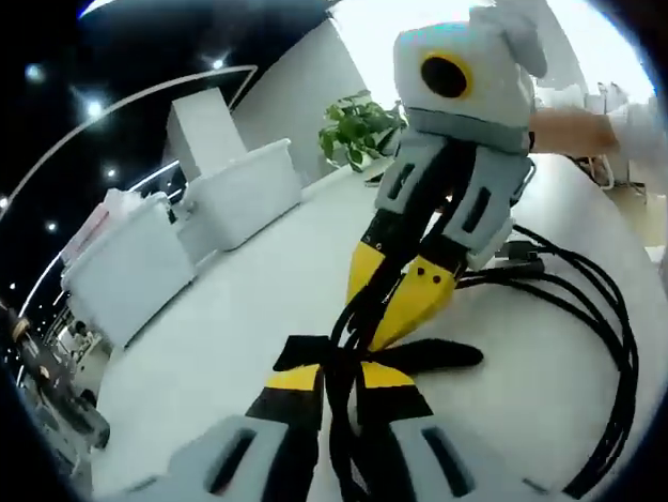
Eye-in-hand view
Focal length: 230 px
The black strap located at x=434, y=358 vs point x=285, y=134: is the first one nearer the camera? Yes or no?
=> Yes.
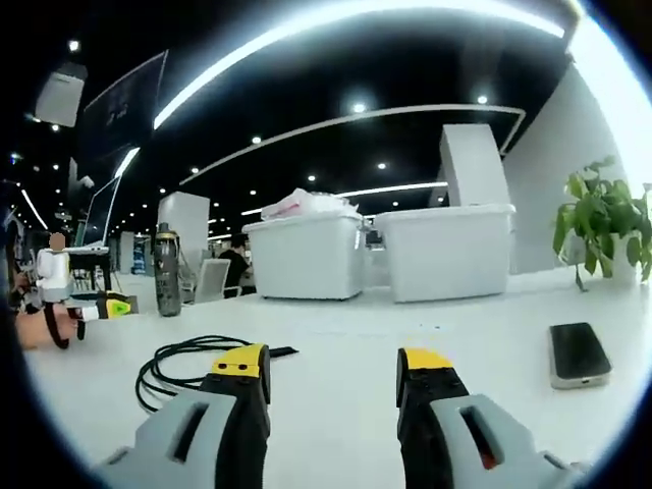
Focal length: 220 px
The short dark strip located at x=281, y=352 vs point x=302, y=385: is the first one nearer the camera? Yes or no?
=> No.
